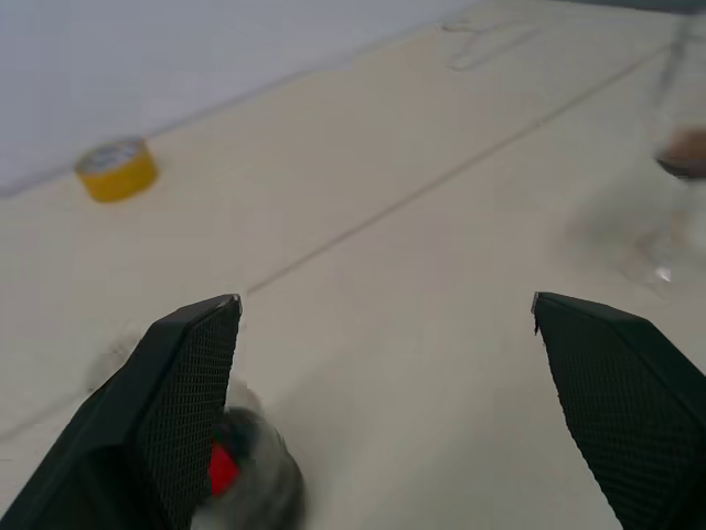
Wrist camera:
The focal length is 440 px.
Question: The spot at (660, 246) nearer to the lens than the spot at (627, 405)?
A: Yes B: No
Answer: B: No

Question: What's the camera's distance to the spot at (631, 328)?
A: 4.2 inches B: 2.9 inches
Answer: B: 2.9 inches

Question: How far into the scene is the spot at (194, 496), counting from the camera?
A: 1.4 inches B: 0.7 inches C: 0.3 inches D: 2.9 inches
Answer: D: 2.9 inches

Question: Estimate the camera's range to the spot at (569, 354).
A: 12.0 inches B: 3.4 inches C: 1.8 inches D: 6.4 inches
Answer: B: 3.4 inches

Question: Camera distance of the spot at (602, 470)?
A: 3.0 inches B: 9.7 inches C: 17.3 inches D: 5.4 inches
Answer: A: 3.0 inches

